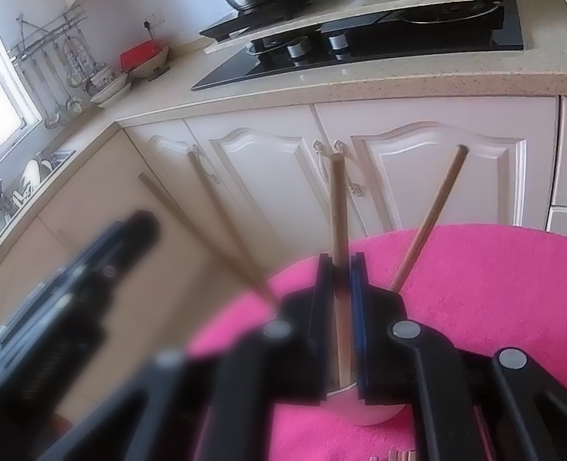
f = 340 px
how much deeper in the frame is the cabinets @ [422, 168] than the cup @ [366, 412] 33.5 cm
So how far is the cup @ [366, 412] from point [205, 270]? 132.4 cm
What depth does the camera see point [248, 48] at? 87.8 cm
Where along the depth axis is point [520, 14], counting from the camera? 41.8 cm
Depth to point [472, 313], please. 26.5 cm
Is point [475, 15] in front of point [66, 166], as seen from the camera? yes
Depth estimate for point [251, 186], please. 91.0 cm
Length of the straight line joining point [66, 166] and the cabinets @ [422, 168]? 102.6 cm
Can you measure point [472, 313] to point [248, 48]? 89.7 cm
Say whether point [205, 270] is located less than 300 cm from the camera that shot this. yes
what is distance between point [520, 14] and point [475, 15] 9.1 cm
